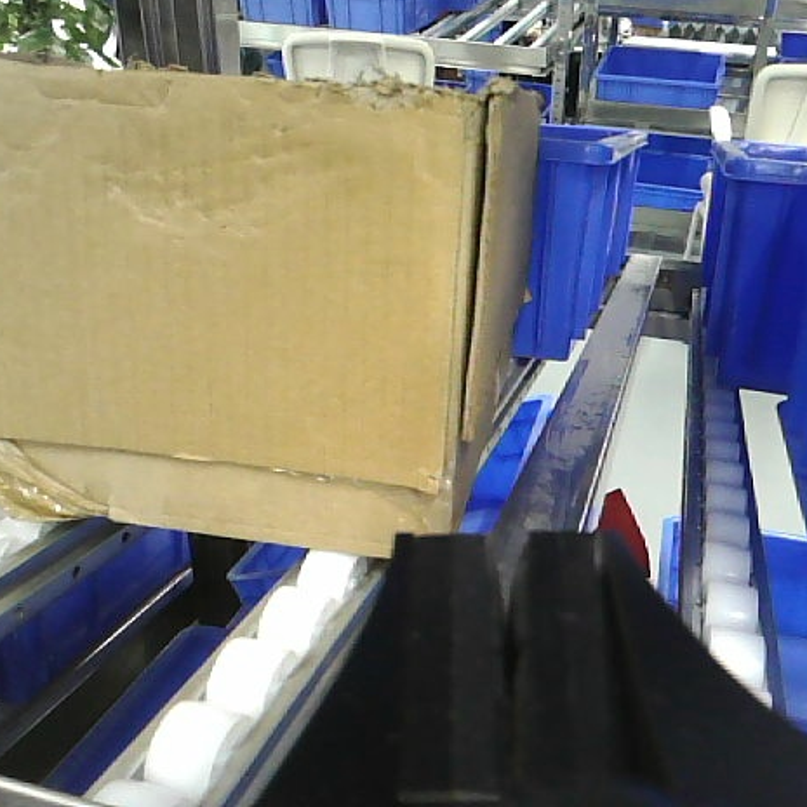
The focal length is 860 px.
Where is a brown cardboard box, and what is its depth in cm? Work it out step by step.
Position in the image: (239, 293)
Edges: (217, 532), (243, 79)
Size in the image = sqrt((243 - 217)^2 + (532 - 79)^2) = 454 px
True size: about 19.2 cm
Depth = focal length * true size / size in the image = 860 * 19.2 / 454 = 36.4 cm
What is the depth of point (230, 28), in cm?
80.6
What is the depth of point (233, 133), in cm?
32.4
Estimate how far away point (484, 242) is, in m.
0.34
